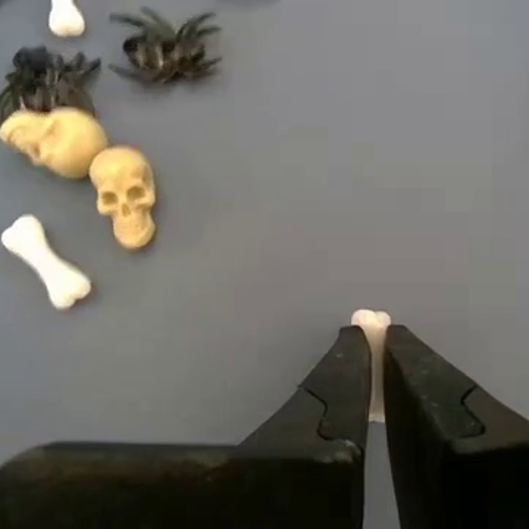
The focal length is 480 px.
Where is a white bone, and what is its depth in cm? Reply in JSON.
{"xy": [44, 260], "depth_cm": 11.2}
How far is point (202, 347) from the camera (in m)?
0.11
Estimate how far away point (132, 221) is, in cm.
11.4
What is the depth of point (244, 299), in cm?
11.8
